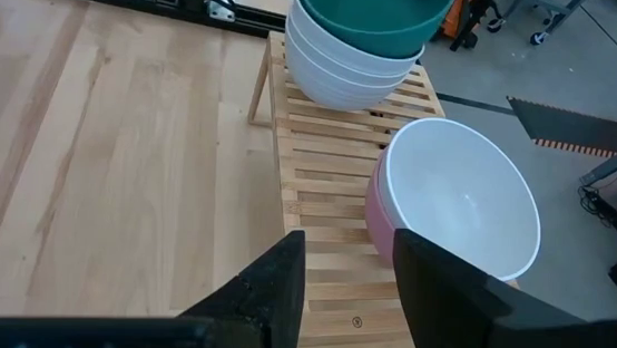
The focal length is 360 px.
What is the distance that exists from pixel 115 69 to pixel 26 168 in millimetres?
218

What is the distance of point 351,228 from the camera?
352mm

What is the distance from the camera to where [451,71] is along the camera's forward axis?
270.9 cm

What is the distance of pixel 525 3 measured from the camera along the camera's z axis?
11.474 feet

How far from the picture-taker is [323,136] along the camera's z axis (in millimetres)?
413

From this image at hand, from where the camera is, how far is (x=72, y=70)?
0.563 meters

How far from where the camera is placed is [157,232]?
0.457 metres

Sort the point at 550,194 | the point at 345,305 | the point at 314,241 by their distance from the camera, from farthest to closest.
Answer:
1. the point at 550,194
2. the point at 314,241
3. the point at 345,305

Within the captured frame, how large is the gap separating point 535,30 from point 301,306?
4.641m

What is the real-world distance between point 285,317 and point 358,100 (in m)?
0.342

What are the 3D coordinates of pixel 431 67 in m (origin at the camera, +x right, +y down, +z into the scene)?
(0.909, -0.784, 2.654)

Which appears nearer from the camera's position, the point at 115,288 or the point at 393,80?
the point at 393,80

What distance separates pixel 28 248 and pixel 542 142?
2934 mm

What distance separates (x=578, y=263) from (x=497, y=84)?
150.7 centimetres

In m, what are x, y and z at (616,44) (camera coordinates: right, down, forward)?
(3.744, -1.578, 4.315)

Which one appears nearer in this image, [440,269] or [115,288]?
[440,269]

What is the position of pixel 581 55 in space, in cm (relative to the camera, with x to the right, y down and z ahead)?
(290.9, -126.2, 377.7)

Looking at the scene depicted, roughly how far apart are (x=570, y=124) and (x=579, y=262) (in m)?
1.396

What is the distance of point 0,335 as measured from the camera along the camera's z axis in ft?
0.114

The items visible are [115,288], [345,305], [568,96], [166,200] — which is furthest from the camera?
[568,96]

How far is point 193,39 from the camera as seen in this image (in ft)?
2.281

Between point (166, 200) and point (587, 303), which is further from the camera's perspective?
point (587, 303)

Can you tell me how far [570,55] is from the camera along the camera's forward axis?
12.059 feet
